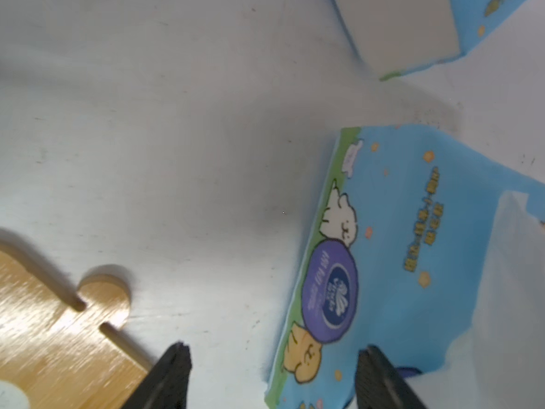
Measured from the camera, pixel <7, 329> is 12.4 cm away.
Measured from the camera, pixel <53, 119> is 11.7 cm away.
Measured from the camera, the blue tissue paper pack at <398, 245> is 11.5 cm away.
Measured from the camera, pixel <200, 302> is 15.4 cm away.
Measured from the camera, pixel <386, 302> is 11.4 cm away.
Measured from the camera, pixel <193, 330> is 15.6 cm away.
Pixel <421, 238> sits 11.2 cm from the camera.
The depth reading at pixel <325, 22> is 15.2 cm.
